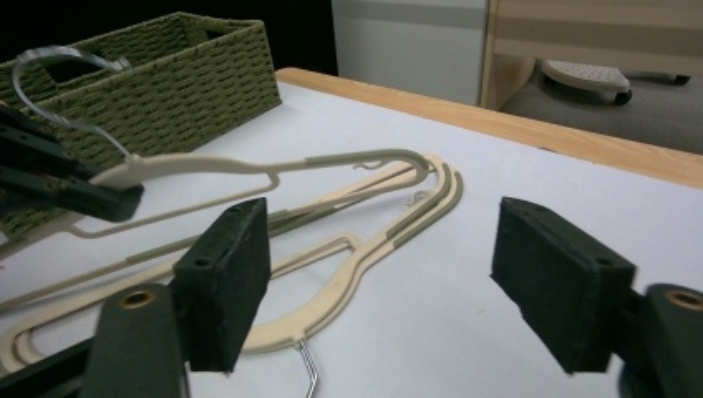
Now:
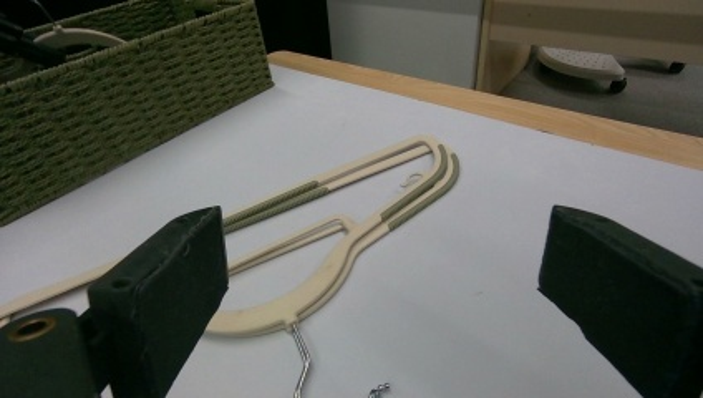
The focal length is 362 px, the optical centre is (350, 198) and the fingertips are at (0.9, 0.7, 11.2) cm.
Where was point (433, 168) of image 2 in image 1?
[437, 186]
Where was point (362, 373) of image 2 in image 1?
[368, 390]
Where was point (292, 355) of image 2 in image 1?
[300, 372]
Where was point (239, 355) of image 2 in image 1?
[249, 371]
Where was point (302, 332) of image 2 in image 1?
[310, 349]
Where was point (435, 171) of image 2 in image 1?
[439, 189]
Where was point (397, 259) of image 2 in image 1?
[401, 277]
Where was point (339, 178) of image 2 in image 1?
[346, 196]
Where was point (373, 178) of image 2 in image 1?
[380, 196]
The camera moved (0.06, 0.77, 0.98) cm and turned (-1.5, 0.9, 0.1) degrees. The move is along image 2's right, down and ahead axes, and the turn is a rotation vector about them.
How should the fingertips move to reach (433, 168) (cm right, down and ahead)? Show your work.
In image 1: (437, 186)
Lens distortion: small
Corrected for the turn = (437, 186) rotated by (1.5, -0.9, -0.1) degrees = (431, 176)
Disparity in y = 176 - 168 = 8 px, too small to triangulate
Estimated depth ≈ 34.3 cm
Right of the camera = (x - centre x) · depth / focal length = (433 - 350) · 34.3 / 362 = 7.9 cm
Down from the camera = (y - centre y) · depth / focal length = (168 - 198) · 34.3 / 362 = -2.8 cm
Offset = (right, down, depth) - fingertips = (7.9, -2.8, 34.3) - (0.9, 0.7, 11.2) = (7.0, -3.5, 23.1) cm
Between the fingers? no
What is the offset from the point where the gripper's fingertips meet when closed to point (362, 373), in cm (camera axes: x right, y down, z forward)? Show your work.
In image 1: (368, 390)
Lens distortion: small
Corrected for the turn = (368, 390) rotated by (1.5, -0.9, -0.1) degrees = (362, 378)
Disparity in y = 378 - 373 = 5 px, too small to triangulate
Estimated depth ≈ 21.3 cm
Right of the camera = (x - centre x) · depth / focal length = (362 - 350) · 21.3 / 362 = 0.7 cm
Down from the camera = (y - centre y) · depth / focal length = (373 - 198) · 21.3 / 362 = 10.3 cm
Offset = (right, down, depth) - fingertips = (0.7, 10.3, 21.3) - (0.9, 0.7, 11.2) = (-0.2, 9.6, 10.1) cm
Between the fingers? no
